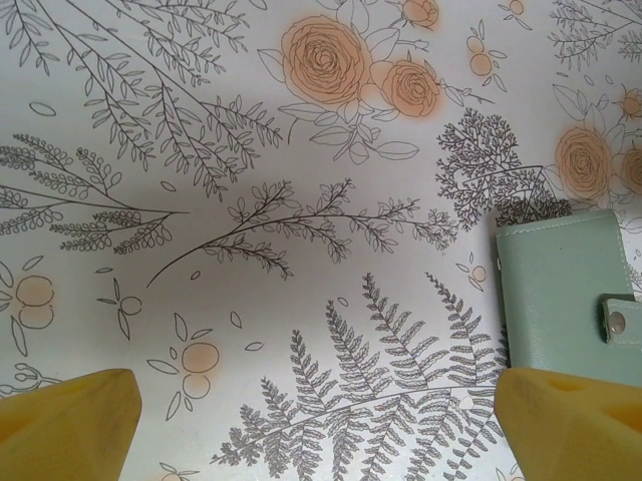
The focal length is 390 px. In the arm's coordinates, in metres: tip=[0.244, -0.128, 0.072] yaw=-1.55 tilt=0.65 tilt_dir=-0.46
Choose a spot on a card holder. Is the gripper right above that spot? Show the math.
Card holder: pixel (574, 313)
Going straight down, the gripper lands at: (279, 347)
Error right in the image: about 0.131 m
Error up in the image: about 0.009 m
Image right, in the arm's axes = (cos(yaw), sin(yaw)) = (cos(-1.55), sin(-1.55)) = (0.021, -1.000)
Image up, in the arm's axes = (-sin(yaw), cos(yaw)) = (1.000, 0.021)
Move = error right * image right + error up * image up = 0.131 * (0.021, -1.000) + 0.009 * (1.000, 0.021) = (0.012, -0.131) m
Goal = tip + move = (0.244, -0.128) + (0.012, -0.131) = (0.256, -0.259) m
Length of the move = sqrt(0.012^2 + (-0.131)^2) = 0.132 m
Lined up (within 0.02 m)? 0.132 >= 0.02, so no
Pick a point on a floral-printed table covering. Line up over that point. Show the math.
Floral-printed table covering: pixel (257, 192)
Going straight down, the gripper lands at: (279, 347)
Error right in the image: about -0.009 m
Error up in the image: about 0.059 m
Image right, in the arm's axes = (cos(yaw), sin(yaw)) = (cos(-1.55), sin(-1.55)) = (0.021, -1.000)
Image up, in the arm's axes = (-sin(yaw), cos(yaw)) = (1.000, 0.021)
Move = error right * image right + error up * image up = -0.009 * (0.021, -1.000) + 0.059 * (1.000, 0.021) = (0.059, 0.010) m
Goal = tip + move = (0.244, -0.128) + (0.059, 0.010) = (0.303, -0.118) m
Length of the move = sqrt(0.059^2 + 0.010^2) = 0.060 m
Lined up to begin with (within 0.02 m)? 0.060 >= 0.02, so no
